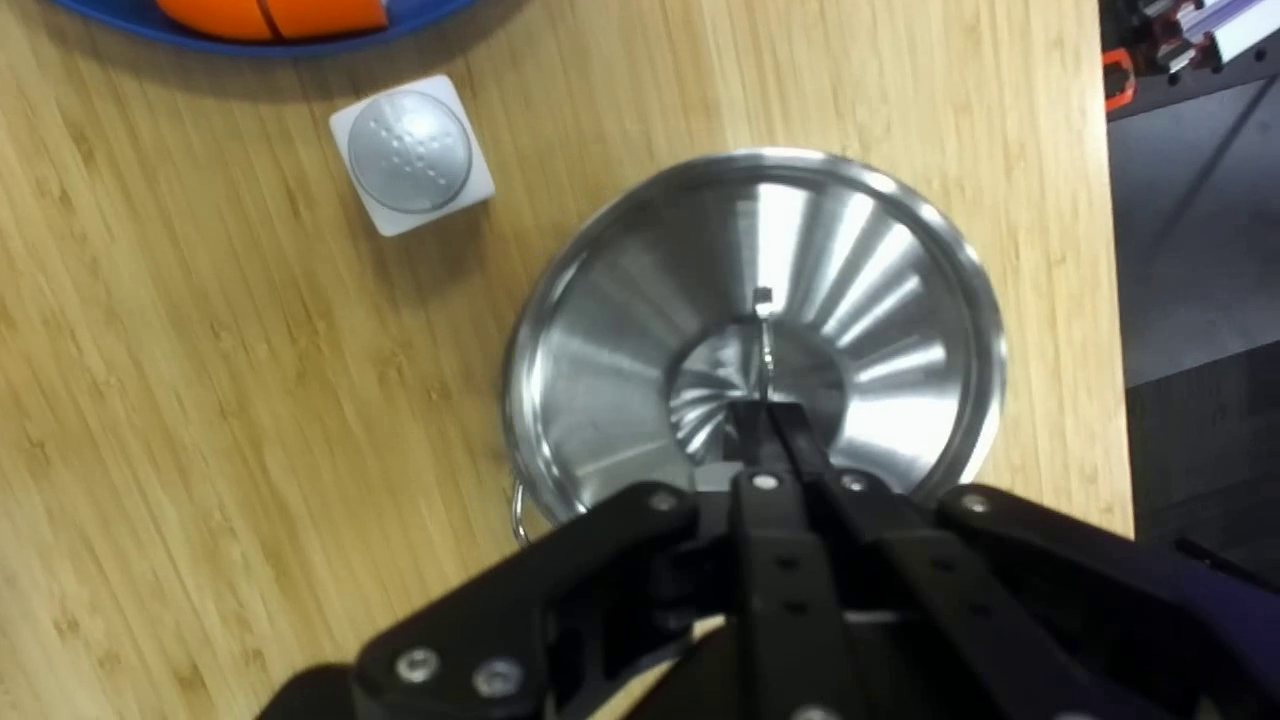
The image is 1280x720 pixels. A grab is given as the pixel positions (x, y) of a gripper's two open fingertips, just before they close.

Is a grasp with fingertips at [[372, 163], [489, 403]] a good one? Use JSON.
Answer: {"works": false, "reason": "finger_hits_object"}

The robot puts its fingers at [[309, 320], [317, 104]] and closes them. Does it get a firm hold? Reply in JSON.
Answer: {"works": false, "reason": "slips"}

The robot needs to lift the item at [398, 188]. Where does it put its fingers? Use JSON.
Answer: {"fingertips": [[328, 192], [512, 125]]}

